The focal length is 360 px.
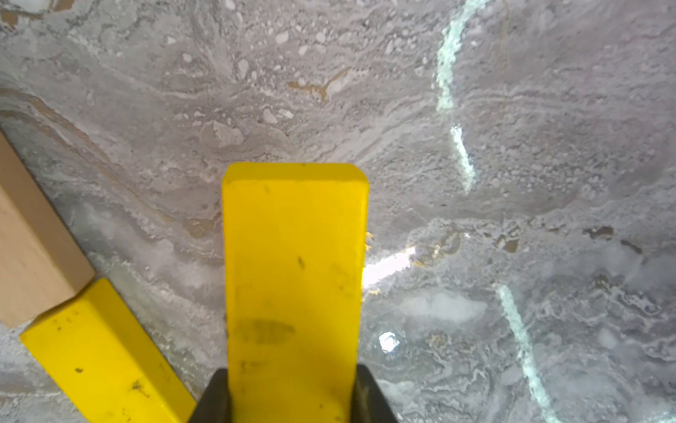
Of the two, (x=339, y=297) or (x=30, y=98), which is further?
(x=30, y=98)

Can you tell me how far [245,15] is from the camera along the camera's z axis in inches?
4.16

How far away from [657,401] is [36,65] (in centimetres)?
27.3

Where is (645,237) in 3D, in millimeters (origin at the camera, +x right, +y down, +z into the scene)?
(114, 8, 153)

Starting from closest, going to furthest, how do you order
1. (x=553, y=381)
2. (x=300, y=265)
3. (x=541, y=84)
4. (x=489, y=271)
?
(x=300, y=265), (x=541, y=84), (x=489, y=271), (x=553, y=381)

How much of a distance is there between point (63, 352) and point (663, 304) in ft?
0.747

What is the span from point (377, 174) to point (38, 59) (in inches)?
4.63

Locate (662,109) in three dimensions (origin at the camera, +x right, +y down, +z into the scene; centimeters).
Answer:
(11.0, -3.4, 13.6)

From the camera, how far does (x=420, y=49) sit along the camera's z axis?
0.384ft

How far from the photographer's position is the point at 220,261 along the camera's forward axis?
0.430 ft

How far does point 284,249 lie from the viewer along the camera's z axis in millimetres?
74

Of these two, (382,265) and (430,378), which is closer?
(382,265)

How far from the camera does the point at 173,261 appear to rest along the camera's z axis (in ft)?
0.421

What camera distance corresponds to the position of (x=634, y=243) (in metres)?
0.153

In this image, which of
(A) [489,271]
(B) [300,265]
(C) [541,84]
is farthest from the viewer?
(A) [489,271]

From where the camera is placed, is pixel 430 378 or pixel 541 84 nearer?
pixel 541 84

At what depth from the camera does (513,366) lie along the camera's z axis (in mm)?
165

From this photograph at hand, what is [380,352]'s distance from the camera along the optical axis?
15.4 centimetres

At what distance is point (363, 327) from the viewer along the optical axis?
5.92 inches

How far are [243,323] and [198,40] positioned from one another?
0.269 feet

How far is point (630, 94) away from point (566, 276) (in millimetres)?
65

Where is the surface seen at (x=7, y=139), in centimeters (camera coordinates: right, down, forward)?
(-11.1, -2.3, 10.6)
